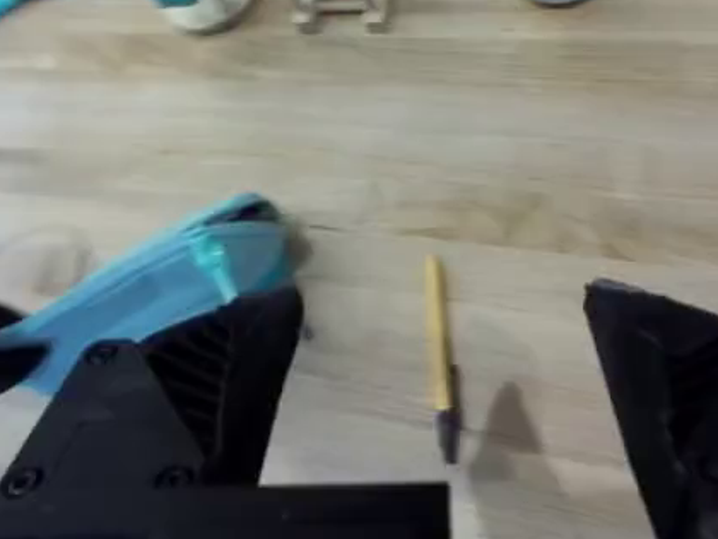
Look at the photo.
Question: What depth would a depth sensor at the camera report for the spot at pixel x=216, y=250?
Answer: The spot at pixel x=216, y=250 sits about 41.5 cm away.

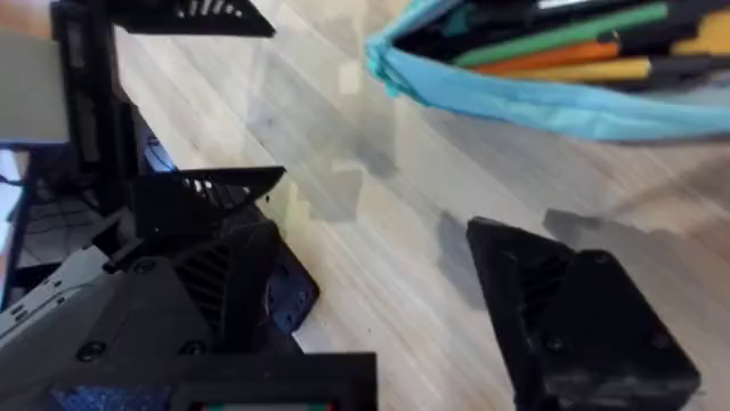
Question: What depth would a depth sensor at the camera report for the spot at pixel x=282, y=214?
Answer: The spot at pixel x=282, y=214 sits about 44.6 cm away.

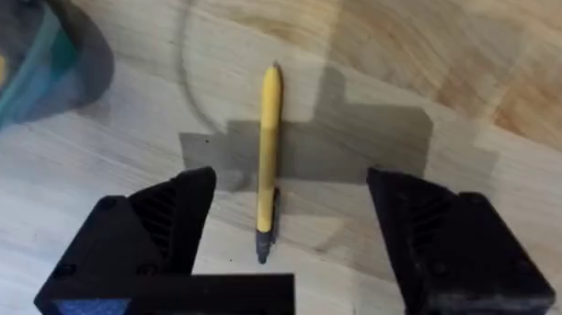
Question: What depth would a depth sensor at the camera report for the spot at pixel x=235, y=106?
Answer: The spot at pixel x=235, y=106 sits about 19.7 cm away.

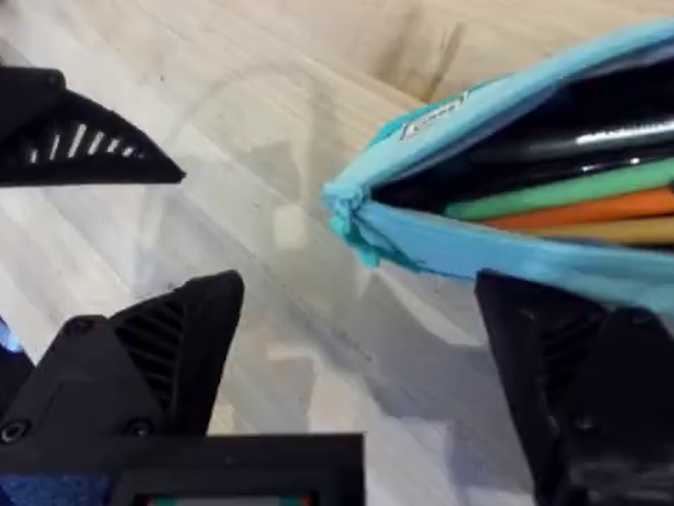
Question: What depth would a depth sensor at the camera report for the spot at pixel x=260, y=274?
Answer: The spot at pixel x=260, y=274 sits about 34.1 cm away.

